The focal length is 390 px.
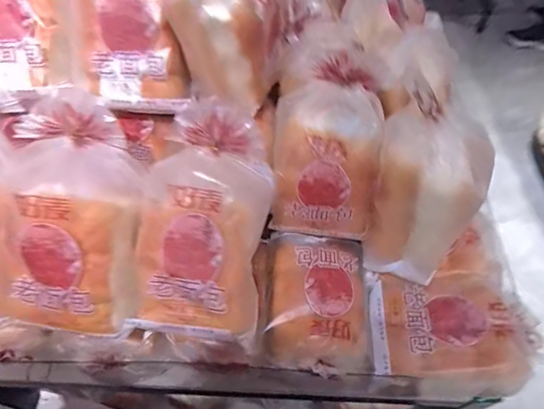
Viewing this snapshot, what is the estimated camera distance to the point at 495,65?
7.290 ft

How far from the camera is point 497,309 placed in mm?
504

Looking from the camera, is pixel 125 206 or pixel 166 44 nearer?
pixel 125 206

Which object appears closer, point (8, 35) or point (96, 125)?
point (96, 125)

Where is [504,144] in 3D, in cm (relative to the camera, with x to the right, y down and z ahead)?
(110.5, -28.5, 184.3)

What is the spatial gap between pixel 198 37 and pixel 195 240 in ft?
0.846

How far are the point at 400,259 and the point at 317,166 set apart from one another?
16.9cm

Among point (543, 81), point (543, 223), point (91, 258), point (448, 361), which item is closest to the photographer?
point (91, 258)

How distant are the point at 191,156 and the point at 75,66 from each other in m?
0.207

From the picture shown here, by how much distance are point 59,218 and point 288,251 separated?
0.301 metres

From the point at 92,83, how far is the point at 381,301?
1.576 feet

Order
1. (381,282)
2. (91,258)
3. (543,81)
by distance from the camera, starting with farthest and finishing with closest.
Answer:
(543,81), (381,282), (91,258)

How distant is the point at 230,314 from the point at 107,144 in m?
0.237

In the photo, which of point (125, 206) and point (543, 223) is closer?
point (125, 206)

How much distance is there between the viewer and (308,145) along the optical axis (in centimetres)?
46.7

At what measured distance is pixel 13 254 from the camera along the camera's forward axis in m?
0.413

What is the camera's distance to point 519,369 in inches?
18.38

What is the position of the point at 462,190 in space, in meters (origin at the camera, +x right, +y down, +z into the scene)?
(0.212, -0.016, 0.431)

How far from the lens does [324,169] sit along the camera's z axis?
0.466m

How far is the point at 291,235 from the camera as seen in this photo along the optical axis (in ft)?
1.917

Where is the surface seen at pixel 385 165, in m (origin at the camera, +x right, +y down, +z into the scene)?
(0.135, -0.047, 0.459)

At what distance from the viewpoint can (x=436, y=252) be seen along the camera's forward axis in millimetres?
498

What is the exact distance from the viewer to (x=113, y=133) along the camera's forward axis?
17.38 inches
